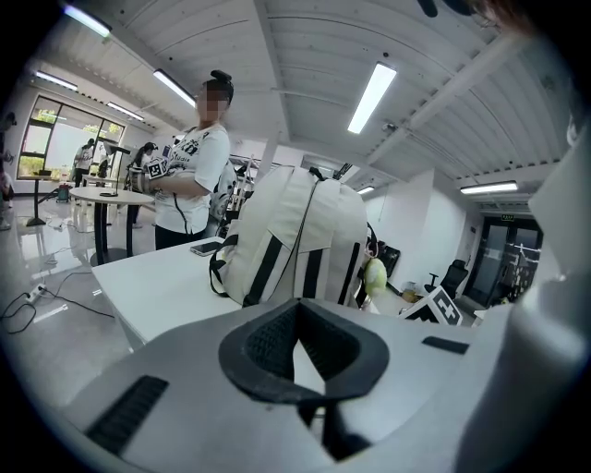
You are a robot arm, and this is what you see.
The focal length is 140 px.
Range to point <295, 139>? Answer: approx. 10.4ft
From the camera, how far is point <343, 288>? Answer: approx. 0.9ft
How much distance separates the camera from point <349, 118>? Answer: approx. 6.6ft
